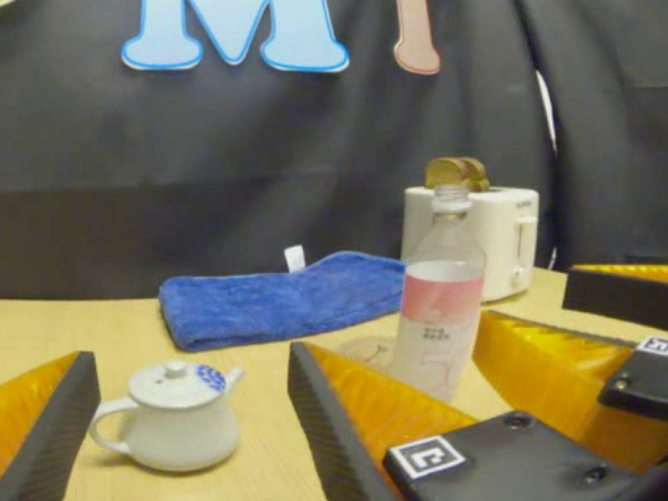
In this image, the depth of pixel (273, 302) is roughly 54 centimeters.
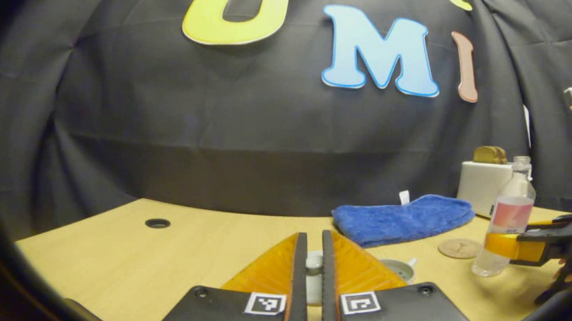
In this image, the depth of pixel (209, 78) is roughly 51 centimeters.
